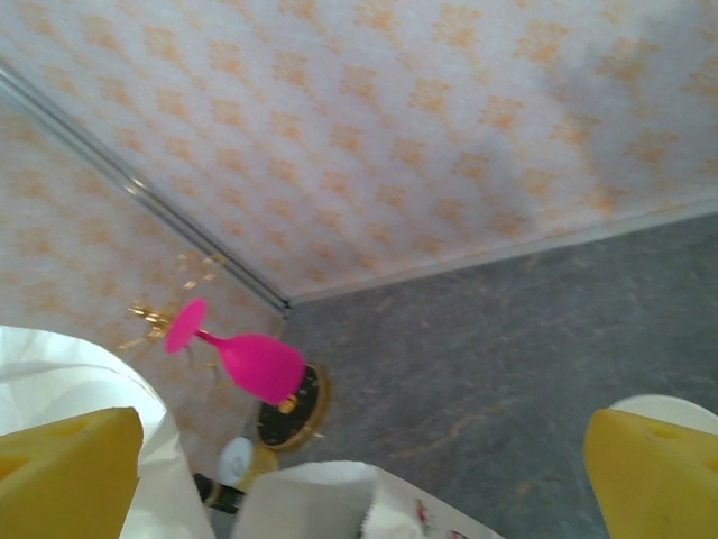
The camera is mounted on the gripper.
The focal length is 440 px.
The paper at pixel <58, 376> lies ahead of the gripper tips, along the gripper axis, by 0.088 metres.
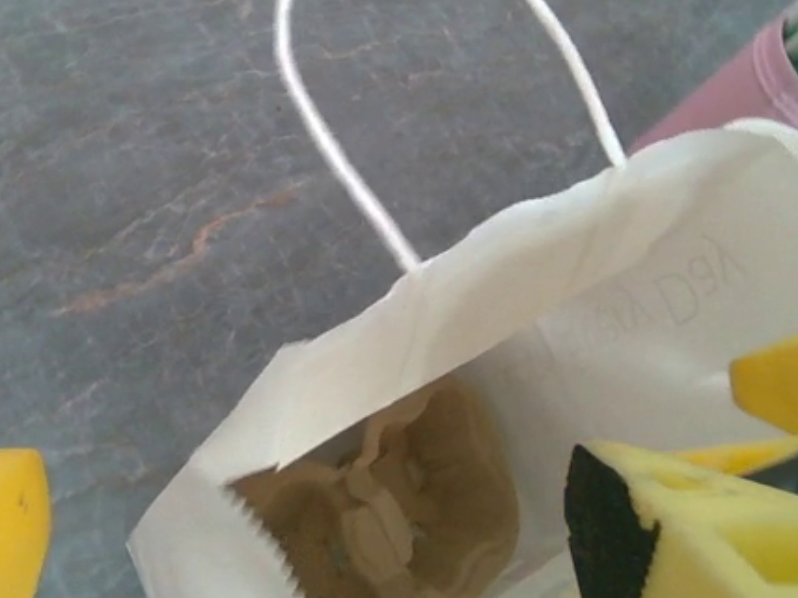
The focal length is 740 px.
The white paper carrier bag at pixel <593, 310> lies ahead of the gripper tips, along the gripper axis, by 0.200 metres.
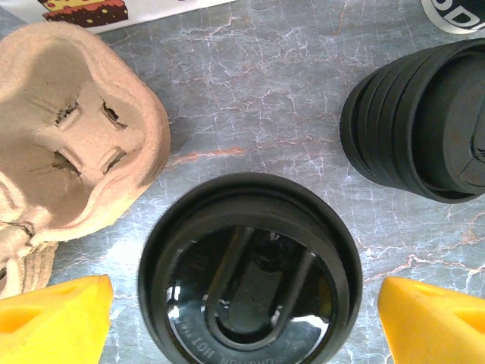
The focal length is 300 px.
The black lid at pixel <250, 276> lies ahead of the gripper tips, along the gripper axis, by 0.011 metres.
